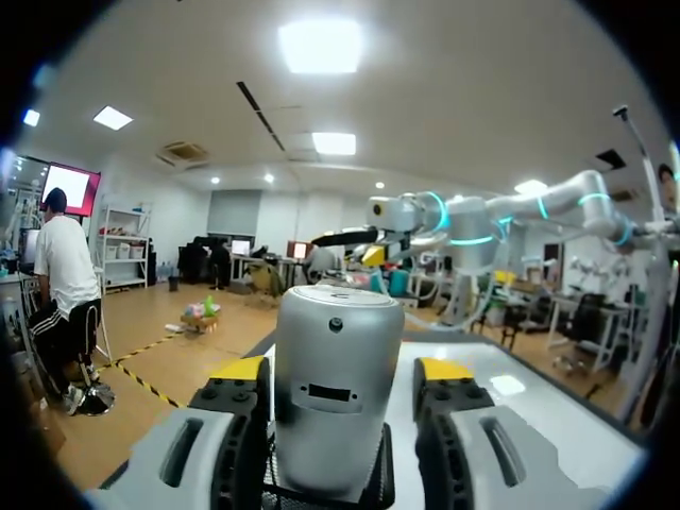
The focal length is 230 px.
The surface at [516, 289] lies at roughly 338.0 centimetres from the camera.
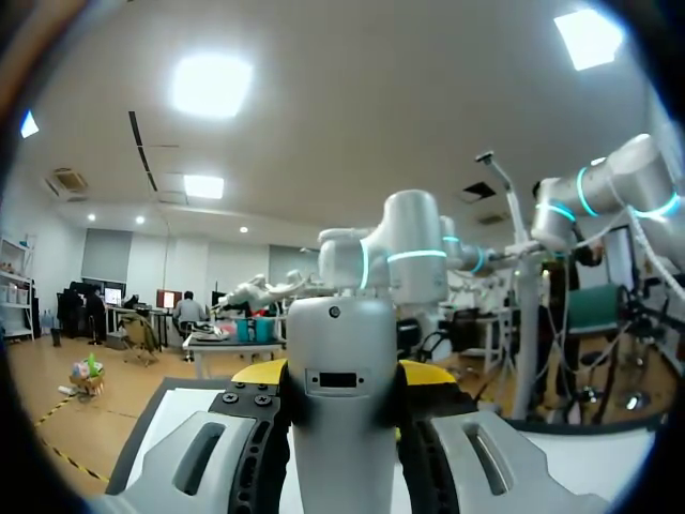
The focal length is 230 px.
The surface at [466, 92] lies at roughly 127.4 centimetres from the camera.
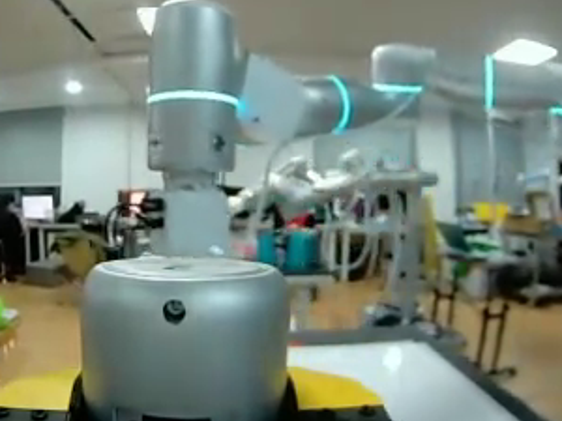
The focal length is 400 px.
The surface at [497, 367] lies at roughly 214.1 centimetres from the camera.
